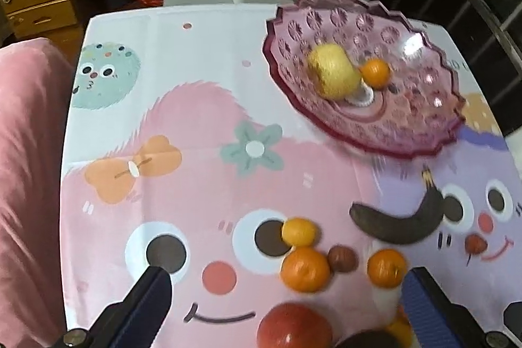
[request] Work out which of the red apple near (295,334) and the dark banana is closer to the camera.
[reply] the red apple
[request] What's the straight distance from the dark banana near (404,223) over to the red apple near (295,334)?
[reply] 17.7 cm
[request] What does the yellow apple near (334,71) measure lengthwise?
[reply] 7.4 cm
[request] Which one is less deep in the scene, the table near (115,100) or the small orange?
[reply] the table
